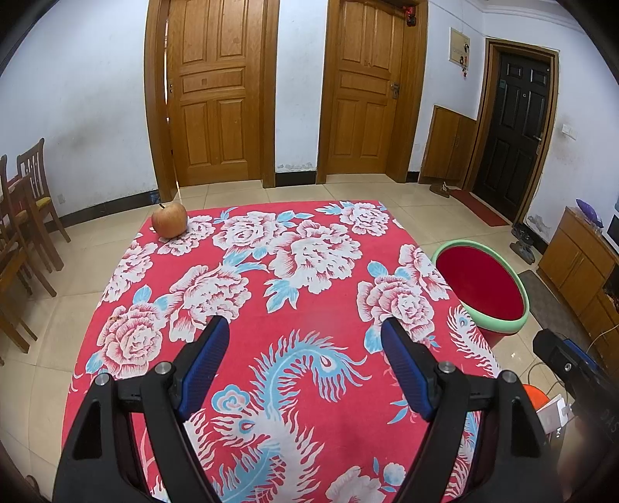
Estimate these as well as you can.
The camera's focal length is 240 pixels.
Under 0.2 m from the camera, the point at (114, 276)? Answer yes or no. no
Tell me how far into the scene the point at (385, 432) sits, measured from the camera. approx. 0.171 m
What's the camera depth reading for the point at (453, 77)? approx. 1.536 m
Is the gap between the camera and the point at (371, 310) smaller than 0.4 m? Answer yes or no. yes
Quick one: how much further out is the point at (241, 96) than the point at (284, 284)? approx. 1.224 m
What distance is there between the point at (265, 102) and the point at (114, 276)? approx. 1.648 m
